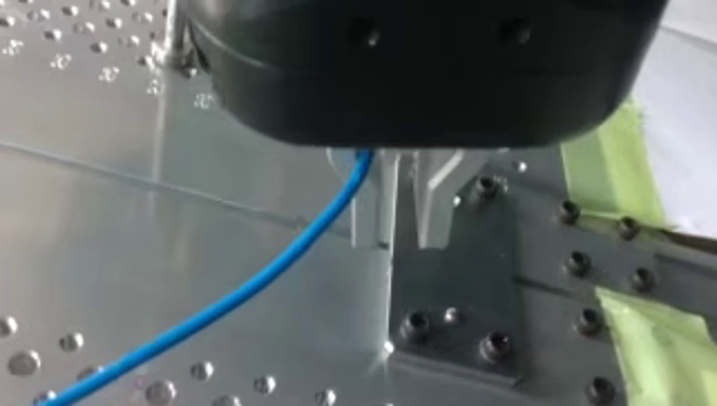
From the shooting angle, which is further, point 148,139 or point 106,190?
point 148,139

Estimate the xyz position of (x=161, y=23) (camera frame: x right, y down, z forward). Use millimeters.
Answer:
(-93, -85, 320)

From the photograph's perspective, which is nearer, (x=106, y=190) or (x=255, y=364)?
(x=255, y=364)

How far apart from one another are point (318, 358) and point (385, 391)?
2.5 cm

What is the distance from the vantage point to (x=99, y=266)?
226mm

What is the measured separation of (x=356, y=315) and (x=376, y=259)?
0.091 feet

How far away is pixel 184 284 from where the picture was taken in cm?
23.0

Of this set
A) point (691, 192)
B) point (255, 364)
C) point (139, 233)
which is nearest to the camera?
point (255, 364)

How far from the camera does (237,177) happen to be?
270 millimetres

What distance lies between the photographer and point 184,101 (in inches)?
11.42

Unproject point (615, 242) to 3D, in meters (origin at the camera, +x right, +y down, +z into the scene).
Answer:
(0.116, 0.018, 0.309)

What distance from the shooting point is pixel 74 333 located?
20.8cm

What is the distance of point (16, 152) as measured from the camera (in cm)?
24.7

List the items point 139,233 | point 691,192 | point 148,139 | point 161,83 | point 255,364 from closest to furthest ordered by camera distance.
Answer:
1. point 255,364
2. point 139,233
3. point 148,139
4. point 161,83
5. point 691,192

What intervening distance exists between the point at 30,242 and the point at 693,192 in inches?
12.18

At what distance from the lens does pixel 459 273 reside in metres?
0.264

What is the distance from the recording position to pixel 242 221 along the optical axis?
25.6 centimetres

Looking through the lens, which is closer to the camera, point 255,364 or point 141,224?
point 255,364

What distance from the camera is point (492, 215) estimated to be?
29.2 cm

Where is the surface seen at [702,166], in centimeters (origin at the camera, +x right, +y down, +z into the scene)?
(18.7, -2.0, 37.3)

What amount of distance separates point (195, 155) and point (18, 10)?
0.110 metres

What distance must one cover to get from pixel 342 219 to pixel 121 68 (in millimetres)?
118

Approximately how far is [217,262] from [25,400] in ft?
0.245
